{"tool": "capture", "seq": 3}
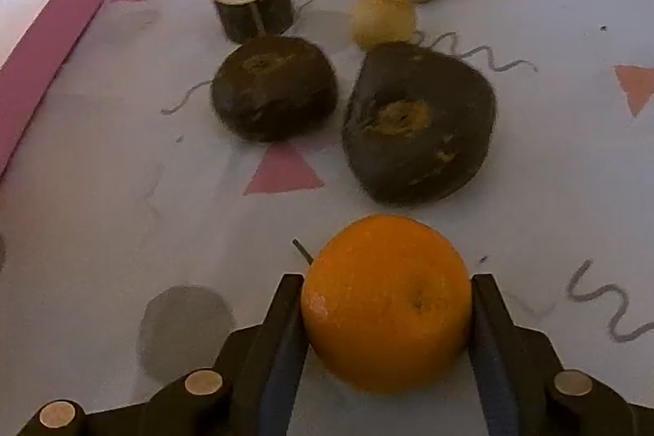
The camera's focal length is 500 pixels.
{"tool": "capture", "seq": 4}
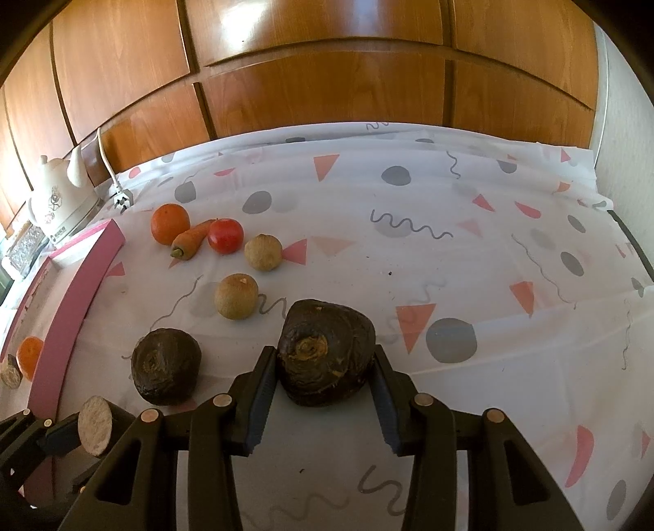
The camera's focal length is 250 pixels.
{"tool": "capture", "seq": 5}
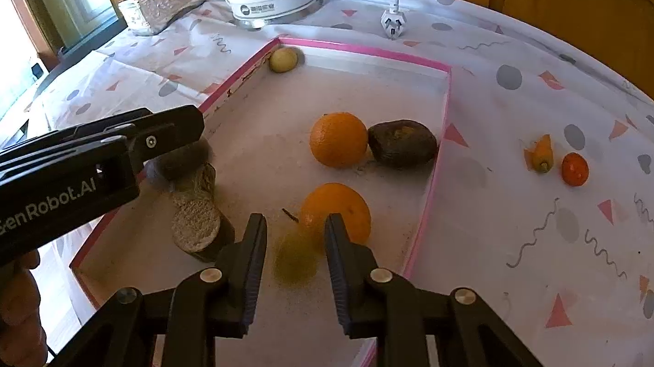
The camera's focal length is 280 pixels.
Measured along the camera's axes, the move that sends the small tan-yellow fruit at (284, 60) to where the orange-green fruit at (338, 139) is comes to 3.8 centimetres to the right, 8.4 centimetres down and 10.6 centimetres back.
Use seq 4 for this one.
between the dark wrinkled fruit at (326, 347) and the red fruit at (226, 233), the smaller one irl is the red fruit.
